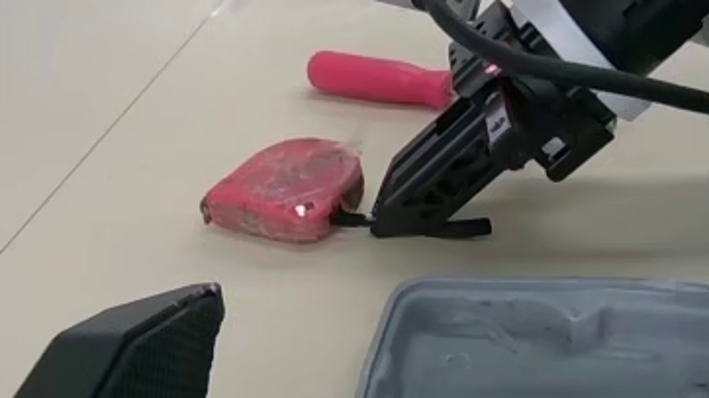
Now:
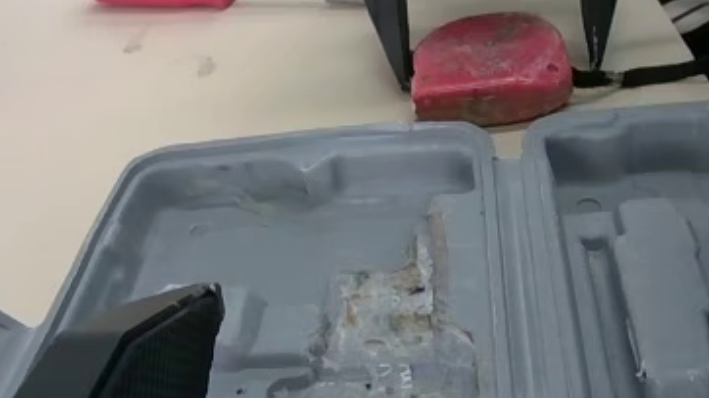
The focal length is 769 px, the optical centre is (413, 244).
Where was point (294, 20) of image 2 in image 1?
hidden
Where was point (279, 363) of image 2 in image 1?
out of view
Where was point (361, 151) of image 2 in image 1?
[637, 309]
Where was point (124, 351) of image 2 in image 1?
on the gripper
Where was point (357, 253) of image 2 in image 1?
out of view
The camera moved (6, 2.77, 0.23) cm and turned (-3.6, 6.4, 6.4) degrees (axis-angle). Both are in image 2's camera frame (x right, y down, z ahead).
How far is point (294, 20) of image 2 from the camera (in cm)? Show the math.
In image 1: hidden, so can't triangulate
Depth by eye ≈ 38.3 cm
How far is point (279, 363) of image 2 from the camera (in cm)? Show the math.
In image 1: out of view, so can't triangulate
Depth by eye ≈ 20.1 cm
